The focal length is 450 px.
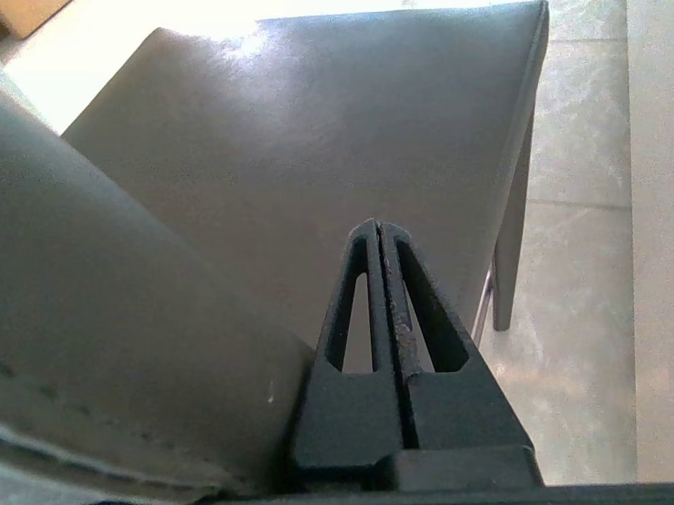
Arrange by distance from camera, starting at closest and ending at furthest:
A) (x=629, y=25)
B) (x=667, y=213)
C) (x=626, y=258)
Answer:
(x=667, y=213)
(x=626, y=258)
(x=629, y=25)

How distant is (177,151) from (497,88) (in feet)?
0.764

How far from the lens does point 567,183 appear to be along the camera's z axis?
91.4 cm

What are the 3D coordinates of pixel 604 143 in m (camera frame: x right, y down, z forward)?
(0.567, -0.231, 0.947)

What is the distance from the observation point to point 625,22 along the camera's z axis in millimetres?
1153

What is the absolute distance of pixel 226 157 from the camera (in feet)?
1.065

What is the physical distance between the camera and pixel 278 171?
30.2 centimetres

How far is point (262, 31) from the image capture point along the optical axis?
415 millimetres

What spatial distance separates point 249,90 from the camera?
36.5cm

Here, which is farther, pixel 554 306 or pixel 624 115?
pixel 624 115

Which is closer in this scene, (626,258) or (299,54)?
(299,54)

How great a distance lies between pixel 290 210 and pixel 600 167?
86.4 cm

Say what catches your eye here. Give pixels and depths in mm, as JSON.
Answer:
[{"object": "seat", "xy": [324, 140], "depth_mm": 308}]

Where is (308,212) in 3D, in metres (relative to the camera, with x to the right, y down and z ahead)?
(-0.017, -0.024, 0.276)

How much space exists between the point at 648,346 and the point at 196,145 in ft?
2.145

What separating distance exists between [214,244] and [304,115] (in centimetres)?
11.8

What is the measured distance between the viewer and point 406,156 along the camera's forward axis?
0.281 meters

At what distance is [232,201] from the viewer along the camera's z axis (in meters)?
0.297
